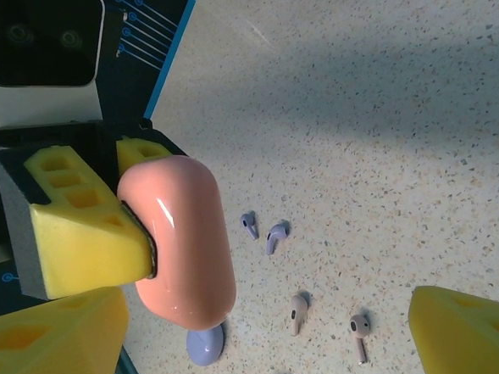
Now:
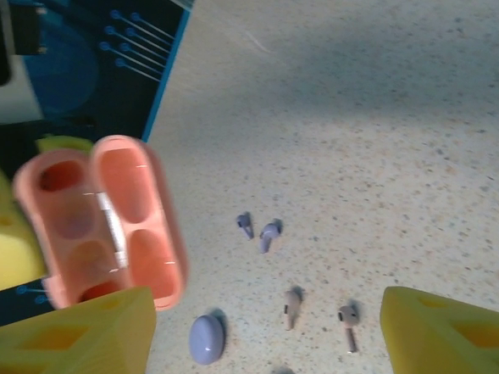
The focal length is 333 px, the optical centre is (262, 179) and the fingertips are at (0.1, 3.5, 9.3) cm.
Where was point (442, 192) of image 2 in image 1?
[466, 204]
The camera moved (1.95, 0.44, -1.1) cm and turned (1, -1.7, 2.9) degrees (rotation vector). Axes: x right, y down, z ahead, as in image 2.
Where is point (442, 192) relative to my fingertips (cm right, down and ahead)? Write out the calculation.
Match in image 1: (466, 204)
Lens distortion: small
With the camera's turn undone = (466, 204) rotated by (-1, 1.7, -2.9) degrees = (481, 200)
Disparity in x = 481 − 442 = 39 px
Pixels from centre = 481 − 262 = 219 px
Depth = (focal length × move right − pixels from centre × move ahead) / disparity = (333 × 1.95 − 219 × (-1.1)) / 39 = (649.35 − (-240.9)) / 39 = 890.25 / 39 = 22.8 cm
Right of the camera ≈ 12.5 cm
Down from the camera ≈ 0.9 cm
From the fingertips = (right, down, depth) − fingertips = (12.5, 0.9, 22.8) − (0.1, 3.5, 9.3) = (12.4, -2.6, 13.5) cm
Between the fingers? no
